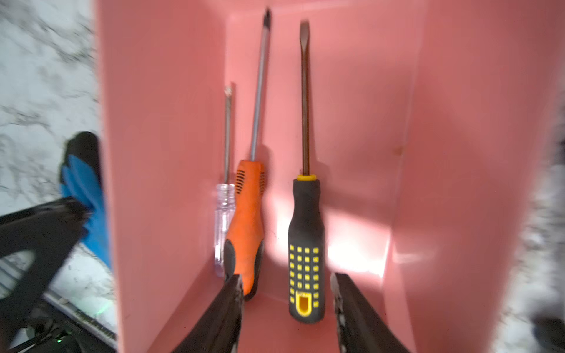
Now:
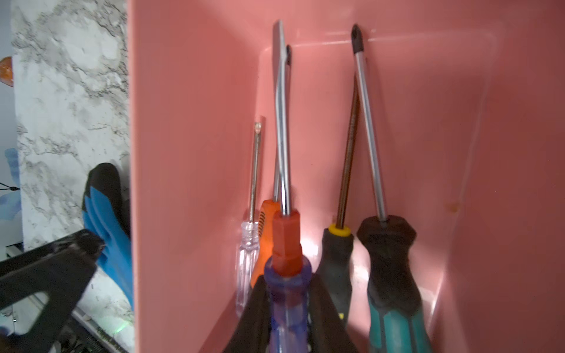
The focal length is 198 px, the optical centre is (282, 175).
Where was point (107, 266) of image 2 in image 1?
[89, 241]
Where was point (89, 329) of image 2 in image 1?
[67, 312]
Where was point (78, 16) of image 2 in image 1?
out of view
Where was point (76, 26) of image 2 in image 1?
out of view
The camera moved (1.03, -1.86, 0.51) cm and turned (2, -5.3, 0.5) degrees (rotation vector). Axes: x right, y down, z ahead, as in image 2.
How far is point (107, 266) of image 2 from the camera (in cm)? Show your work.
In image 1: (89, 241)
Lens distortion: small, but non-square pixels can throw off triangulation
Depth by eye ≈ 20.5 cm
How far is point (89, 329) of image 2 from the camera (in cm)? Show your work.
In image 1: (67, 312)
Lens distortion: small, but non-square pixels can throw off triangulation
Depth by eye ≈ 27.2 cm
